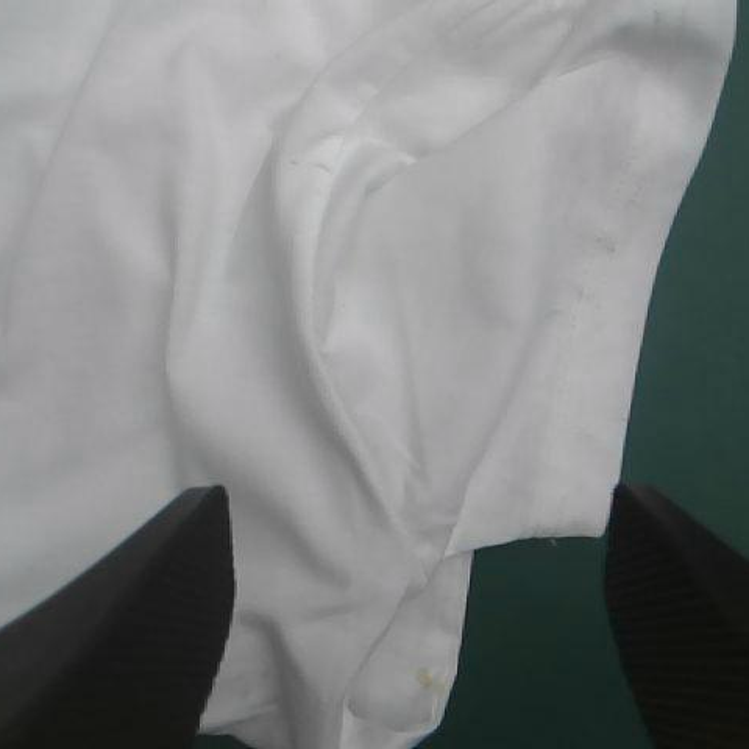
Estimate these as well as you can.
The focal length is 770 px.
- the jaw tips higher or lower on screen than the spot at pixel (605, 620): higher
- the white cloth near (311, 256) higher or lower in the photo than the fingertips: higher
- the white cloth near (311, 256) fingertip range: 11.0 cm
